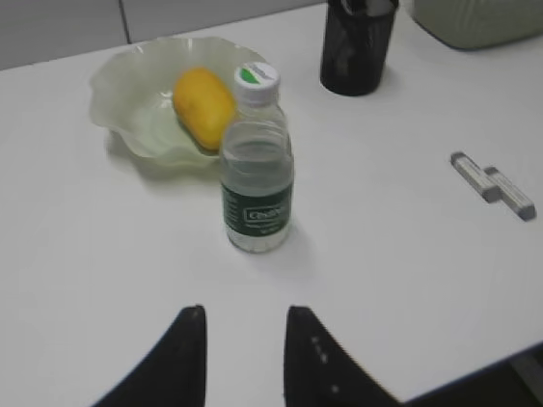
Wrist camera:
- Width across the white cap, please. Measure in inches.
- roughly 1.2 inches
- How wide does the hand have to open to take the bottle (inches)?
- I'd estimate 2.1 inches.
